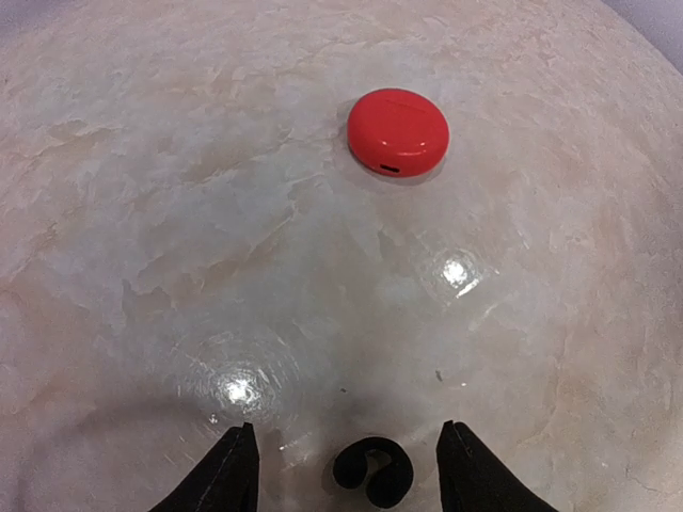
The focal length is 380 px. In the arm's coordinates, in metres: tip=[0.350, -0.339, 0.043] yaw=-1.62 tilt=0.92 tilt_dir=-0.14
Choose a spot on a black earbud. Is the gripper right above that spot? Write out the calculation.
Black earbud: pixel (390, 484)
Spot straight below the gripper: (336, 440)
Gap right in the image ≈ 0.019 m
Gap up in the image ≈ -0.017 m
Image right, in the arm's axes = (cos(yaw), sin(yaw)) = (cos(-1.62), sin(-1.62)) = (-0.049, -0.999)
Image up, in the arm's axes = (-sin(yaw), cos(yaw)) = (0.999, -0.049)
Move = gap right * image right + gap up * image up = 0.019 * (-0.049, -0.999) + (-0.017) * (0.999, -0.049) = (-0.018, -0.018) m
Goal = tip + move = (0.350, -0.339) + (-0.018, -0.018) = (0.332, -0.357) m
Length of the move = sqrt((-0.018)^2 + (-0.018)^2) = 0.025 m
Lined up (within 0.02 m)? 0.025 >= 0.02, so no
